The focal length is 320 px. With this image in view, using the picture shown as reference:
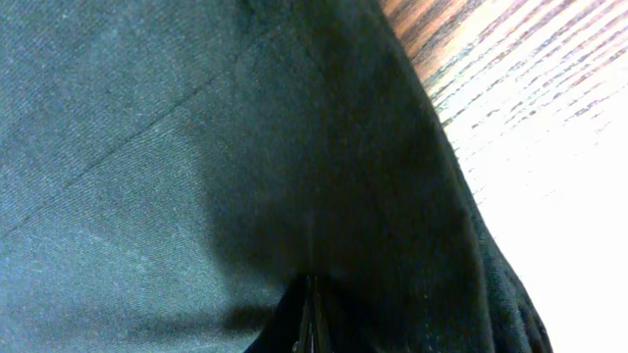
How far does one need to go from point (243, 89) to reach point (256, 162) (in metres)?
0.017

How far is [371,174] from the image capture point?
0.073 meters

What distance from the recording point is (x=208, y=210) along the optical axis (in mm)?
84

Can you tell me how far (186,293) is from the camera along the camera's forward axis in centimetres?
9.9

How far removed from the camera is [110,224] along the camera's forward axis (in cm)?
9.0

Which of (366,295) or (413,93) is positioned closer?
(413,93)

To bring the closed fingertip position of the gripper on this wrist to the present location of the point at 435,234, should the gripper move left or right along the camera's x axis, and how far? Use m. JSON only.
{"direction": "right", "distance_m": 0.030}

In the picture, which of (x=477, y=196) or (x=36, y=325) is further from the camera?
(x=36, y=325)

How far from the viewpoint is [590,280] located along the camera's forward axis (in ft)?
0.270

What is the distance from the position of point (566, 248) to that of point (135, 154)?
11.0 centimetres

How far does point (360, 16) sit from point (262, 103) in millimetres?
26

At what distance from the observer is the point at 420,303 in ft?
0.279

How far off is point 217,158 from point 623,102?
3.35 inches

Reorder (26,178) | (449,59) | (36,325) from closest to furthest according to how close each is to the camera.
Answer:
(449,59)
(26,178)
(36,325)

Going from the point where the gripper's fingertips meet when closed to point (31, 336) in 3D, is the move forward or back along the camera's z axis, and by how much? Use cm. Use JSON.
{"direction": "forward", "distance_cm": 2.2}

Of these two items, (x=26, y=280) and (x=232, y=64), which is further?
(x=26, y=280)

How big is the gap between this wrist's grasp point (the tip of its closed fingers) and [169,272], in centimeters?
4.3

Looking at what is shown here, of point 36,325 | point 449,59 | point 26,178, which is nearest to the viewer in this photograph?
point 449,59

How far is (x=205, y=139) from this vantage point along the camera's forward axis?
75 mm

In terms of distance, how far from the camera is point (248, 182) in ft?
0.257

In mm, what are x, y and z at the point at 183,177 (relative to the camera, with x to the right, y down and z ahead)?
(-32, 1, 81)

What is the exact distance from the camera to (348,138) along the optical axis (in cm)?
7.0

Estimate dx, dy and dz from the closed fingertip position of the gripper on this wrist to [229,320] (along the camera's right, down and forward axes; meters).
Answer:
(-0.026, 0.012, 0.007)

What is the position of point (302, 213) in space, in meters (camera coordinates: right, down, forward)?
(-0.002, 0.010, 0.080)

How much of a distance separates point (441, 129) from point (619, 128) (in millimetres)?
34

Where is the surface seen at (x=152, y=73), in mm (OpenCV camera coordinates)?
(-34, -22, 69)
